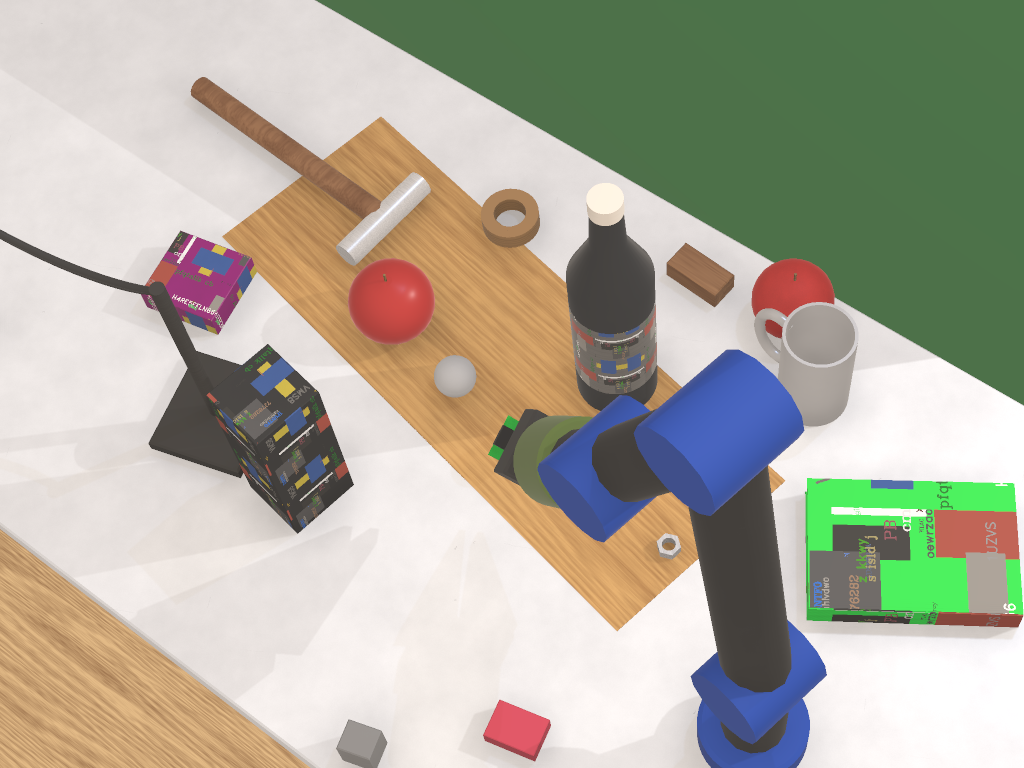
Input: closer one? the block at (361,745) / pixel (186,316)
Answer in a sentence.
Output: It looks like the block at (361,745) is nearer.
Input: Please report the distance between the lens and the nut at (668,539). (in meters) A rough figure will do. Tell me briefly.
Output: Maybe 1.6 m.
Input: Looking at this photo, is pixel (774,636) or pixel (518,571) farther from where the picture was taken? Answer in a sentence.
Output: Pixel (518,571) is deeper.
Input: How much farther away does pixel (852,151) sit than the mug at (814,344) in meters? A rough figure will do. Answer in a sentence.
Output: The gap is 0.4 m.
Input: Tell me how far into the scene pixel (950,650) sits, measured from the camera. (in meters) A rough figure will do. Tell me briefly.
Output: Around 1.5 m.
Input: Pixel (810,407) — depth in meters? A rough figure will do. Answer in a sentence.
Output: It's about 1.6 m away.
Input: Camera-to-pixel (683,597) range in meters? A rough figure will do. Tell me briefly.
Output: Depth: 1.6 m.
